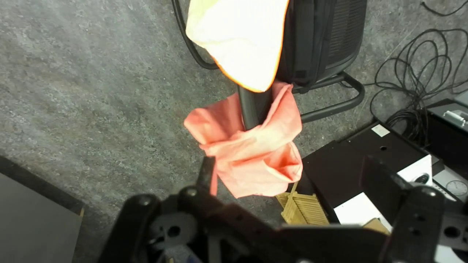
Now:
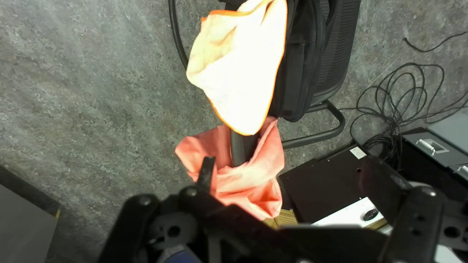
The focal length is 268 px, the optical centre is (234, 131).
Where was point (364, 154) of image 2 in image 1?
[387, 131]
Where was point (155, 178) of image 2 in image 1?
[173, 171]
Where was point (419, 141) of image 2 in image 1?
[446, 112]
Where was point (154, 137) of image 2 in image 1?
[168, 130]
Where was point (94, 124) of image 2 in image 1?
[108, 121]
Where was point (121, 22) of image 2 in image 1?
[124, 13]
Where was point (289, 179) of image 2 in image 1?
[309, 164]
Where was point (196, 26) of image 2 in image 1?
hidden
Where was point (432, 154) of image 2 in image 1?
[462, 125]
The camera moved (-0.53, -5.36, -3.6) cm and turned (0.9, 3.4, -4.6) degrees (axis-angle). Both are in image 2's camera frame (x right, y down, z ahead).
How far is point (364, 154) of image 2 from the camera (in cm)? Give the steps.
Same point in image 1: (387, 131)
Lens distortion: small
Corrected for the turn = (387, 131) rotated by (-0.9, -3.4, 4.6) degrees = (366, 146)
Disparity in y = 146 - 154 = -8 px, too small to triangulate
Estimated depth ≈ 181.8 cm
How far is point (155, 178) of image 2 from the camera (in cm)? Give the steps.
Same point in image 1: (173, 171)
Lens distortion: small
Corrected for the turn = (173, 171) rotated by (-0.9, -3.4, 4.6) degrees = (153, 170)
Disparity in y = 170 - 178 = -8 px, too small to triangulate
Estimated depth ≈ 166.7 cm
